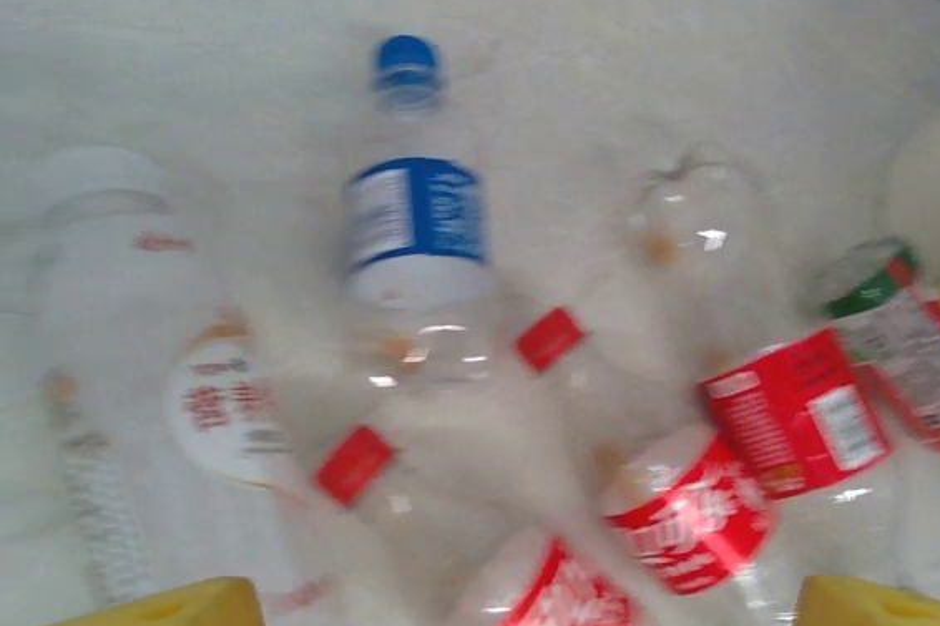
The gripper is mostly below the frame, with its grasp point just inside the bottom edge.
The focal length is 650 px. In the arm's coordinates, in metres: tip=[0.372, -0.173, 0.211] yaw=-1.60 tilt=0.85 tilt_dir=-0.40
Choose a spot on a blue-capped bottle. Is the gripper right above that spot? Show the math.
Blue-capped bottle: pixel (422, 279)
Going straight down, the gripper lands at: (342, 595)
Error right in the picture ≈ 0.014 m
Error up in the picture ≈ 0.114 m
Picture right, in the arm's axes = (cos(yaw), sin(yaw)) = (cos(-1.60), sin(-1.60)) = (-0.029, -1.000)
Picture up, in the arm's axes = (-sin(yaw), cos(yaw)) = (1.000, -0.029)
Move = error right × picture right + error up × picture up = 0.014 × (-0.029, -1.000) + 0.114 × (1.000, -0.029) = (0.114, -0.017) m
Goal = tip + move = (0.372, -0.173) + (0.114, -0.017) = (0.486, -0.190) m
Length of the move = √(0.114² + (-0.017)²) = 0.115 m
Lined up (within 0.02 m)? 0.115 ≥ 0.02, so no
